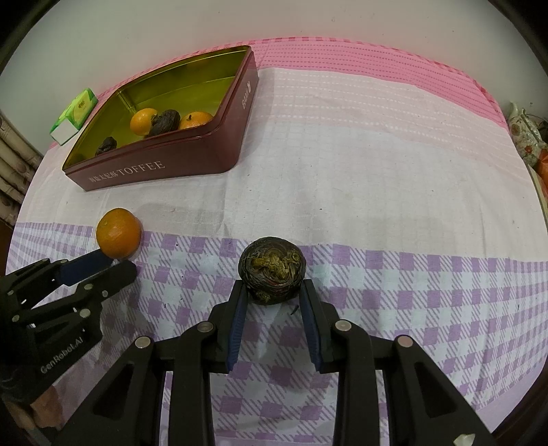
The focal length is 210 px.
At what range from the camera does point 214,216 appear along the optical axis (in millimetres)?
153

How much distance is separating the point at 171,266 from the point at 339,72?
0.30 m

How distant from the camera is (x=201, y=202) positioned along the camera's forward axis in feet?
0.53

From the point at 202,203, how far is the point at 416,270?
0.548ft

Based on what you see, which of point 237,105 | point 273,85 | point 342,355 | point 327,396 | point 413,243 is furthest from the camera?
point 273,85

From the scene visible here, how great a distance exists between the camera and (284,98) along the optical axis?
19.8 cm

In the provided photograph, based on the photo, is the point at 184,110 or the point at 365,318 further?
the point at 184,110

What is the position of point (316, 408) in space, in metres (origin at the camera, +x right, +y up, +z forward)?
(0.028, -0.111, 0.098)

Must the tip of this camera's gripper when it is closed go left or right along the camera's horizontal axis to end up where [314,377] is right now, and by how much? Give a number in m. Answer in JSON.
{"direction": "right", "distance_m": 0.024}

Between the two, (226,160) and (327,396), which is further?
(226,160)

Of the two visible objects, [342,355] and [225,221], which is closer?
[342,355]

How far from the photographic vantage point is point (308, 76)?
21.4 centimetres

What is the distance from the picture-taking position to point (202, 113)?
15.8cm

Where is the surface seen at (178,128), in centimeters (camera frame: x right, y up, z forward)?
(-8.1, 9.0, 15.2)

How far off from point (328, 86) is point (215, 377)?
29.9cm

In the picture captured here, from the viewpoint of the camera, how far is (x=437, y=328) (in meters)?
0.10

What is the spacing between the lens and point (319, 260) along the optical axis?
13.2cm

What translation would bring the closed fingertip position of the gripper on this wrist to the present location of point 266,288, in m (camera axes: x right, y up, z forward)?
(-0.004, 0.007, -0.020)

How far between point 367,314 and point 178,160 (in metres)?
0.18

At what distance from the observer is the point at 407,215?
0.14 meters

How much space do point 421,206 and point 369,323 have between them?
9.9 cm

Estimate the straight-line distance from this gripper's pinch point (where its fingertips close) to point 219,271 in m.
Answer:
0.04

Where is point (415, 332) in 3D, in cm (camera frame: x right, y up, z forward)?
(9.6, -6.7, 10.6)

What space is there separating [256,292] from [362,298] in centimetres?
6.7

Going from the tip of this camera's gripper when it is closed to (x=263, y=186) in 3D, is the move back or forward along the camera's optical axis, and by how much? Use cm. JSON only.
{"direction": "forward", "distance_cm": 2.8}

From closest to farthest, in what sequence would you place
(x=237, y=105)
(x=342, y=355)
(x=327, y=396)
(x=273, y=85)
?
(x=342, y=355), (x=327, y=396), (x=237, y=105), (x=273, y=85)

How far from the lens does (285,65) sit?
23.3 cm
